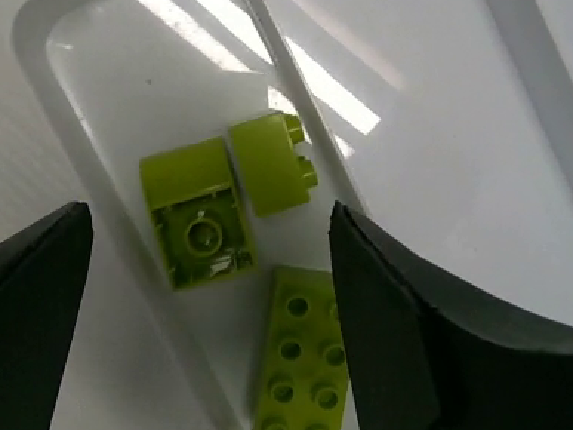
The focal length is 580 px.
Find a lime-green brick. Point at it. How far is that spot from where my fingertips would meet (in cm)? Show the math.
Where the fingertips would meet: at (209, 217), depth ≈ 14.9 cm
Lime-green brick: at (279, 177), depth ≈ 19.1 cm
Forward = object depth - fingertip depth = 19.1 - 14.9 = 4.2 cm
Right of the fingertips ≈ 2.1 cm
Down from the fingertips ≈ -0.8 cm
Distance = √(forward² + right² + down²) = √(4.2² + 2.1² + (-0.8)²) = 4.8 cm
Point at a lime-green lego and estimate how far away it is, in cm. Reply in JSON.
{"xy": [304, 377], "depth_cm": 20.9}
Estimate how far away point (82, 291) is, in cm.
13.9
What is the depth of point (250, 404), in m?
0.230
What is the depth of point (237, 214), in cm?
20.4
